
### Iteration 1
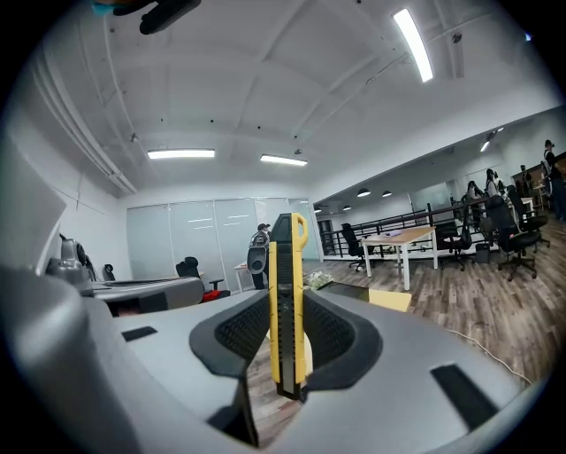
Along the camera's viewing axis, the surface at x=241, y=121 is 2.5 meters out.
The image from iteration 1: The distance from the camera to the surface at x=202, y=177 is 3.2 meters.

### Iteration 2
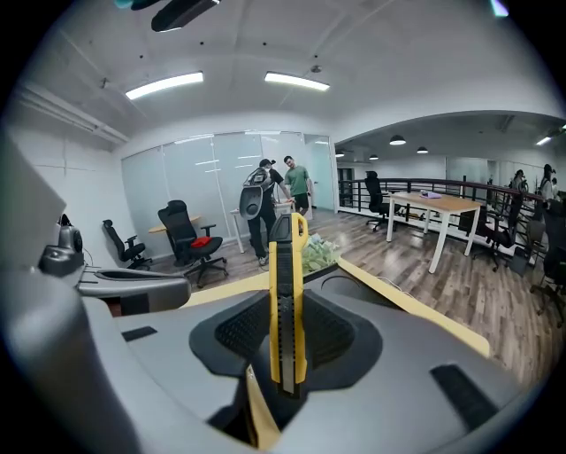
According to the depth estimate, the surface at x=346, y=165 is 5.3 meters from the camera.
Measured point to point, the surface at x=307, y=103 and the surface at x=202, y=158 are 3.2 meters apart.

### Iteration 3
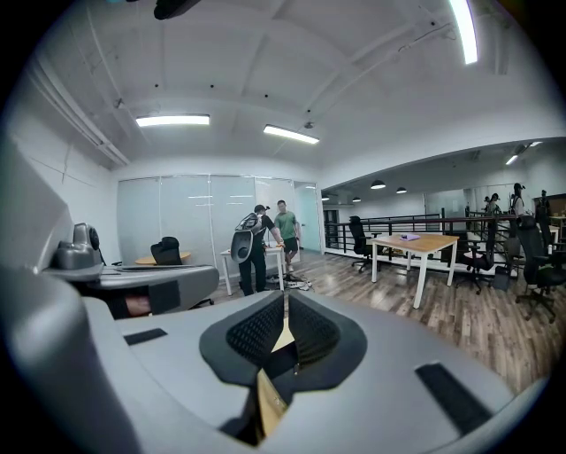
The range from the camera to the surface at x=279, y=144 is 3.6 meters.
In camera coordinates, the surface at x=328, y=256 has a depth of 4.0 meters.
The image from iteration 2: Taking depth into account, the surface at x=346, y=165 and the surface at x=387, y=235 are 4.5 meters apart.
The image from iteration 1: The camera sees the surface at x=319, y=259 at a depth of 4.8 meters.
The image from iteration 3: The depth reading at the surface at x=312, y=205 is 4.4 meters.
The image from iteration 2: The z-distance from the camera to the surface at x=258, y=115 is 2.7 meters.
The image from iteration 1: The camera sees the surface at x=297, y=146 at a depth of 3.7 meters.
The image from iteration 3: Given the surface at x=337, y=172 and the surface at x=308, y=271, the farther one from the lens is the surface at x=337, y=172.
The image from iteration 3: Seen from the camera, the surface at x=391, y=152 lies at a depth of 2.3 meters.
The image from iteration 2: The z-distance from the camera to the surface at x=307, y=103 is 3.0 meters.
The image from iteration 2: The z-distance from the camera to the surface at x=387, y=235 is 1.9 meters.
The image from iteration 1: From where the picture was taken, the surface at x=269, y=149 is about 3.5 meters away.
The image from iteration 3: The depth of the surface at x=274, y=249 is 2.2 meters.
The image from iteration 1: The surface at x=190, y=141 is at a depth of 2.5 meters.
